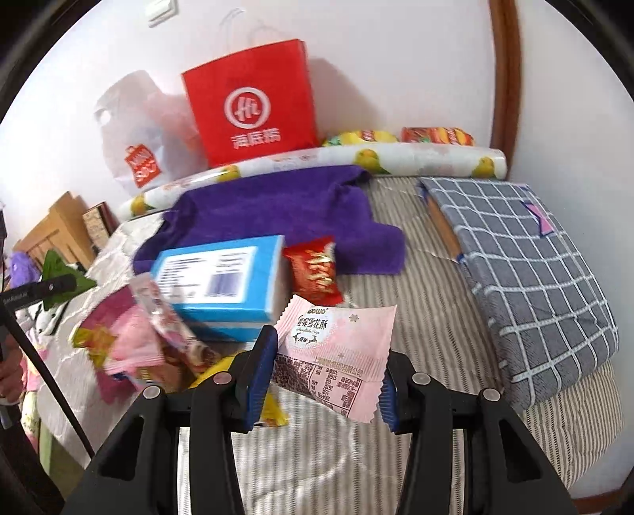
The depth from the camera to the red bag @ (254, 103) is 35 cm.
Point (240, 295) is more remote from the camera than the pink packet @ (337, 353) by 10 cm.
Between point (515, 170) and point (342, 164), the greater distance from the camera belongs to point (515, 170).
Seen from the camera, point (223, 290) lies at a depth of 19 cm.
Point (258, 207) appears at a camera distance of 38 cm.
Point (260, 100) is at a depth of 35 cm.
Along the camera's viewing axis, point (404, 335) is 21 cm out.
